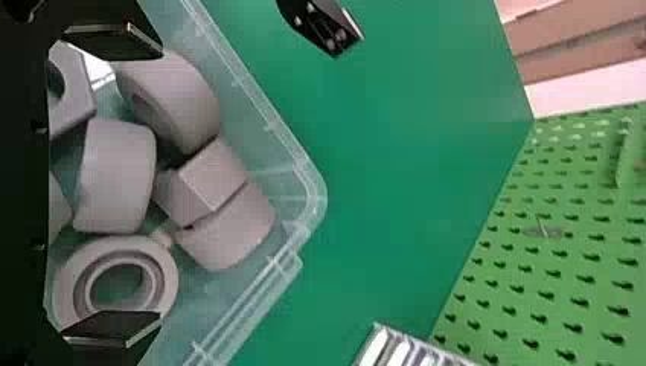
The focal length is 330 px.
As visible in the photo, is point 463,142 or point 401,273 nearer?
point 401,273

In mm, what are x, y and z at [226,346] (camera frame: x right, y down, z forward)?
(-82, 135, 274)

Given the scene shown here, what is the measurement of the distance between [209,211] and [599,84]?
148.4 centimetres

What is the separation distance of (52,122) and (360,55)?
449 mm

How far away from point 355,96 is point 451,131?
0.290 metres

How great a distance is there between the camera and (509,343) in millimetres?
569

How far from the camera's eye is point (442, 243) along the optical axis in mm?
702

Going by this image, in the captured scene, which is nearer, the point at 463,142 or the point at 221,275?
the point at 221,275

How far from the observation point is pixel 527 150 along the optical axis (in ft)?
3.040

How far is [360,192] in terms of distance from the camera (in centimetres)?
56.2

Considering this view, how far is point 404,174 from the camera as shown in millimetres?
632

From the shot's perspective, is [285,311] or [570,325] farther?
[570,325]

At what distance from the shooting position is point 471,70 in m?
0.786

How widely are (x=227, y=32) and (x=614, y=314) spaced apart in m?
0.718

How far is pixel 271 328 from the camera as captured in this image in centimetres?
45.6

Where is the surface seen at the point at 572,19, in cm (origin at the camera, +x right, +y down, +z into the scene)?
(131.7, -88.8, 172.9)

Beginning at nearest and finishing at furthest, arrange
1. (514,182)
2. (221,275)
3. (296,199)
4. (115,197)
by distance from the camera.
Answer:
(115,197) → (221,275) → (296,199) → (514,182)

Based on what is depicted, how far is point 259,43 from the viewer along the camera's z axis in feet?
1.494

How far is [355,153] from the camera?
0.557m

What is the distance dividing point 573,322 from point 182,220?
0.625 m

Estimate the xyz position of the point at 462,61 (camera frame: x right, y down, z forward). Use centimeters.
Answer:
(32.1, -29.0, 76.2)

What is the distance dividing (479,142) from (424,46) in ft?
0.921

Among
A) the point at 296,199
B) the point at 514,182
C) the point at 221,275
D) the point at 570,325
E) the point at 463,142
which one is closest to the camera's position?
the point at 221,275
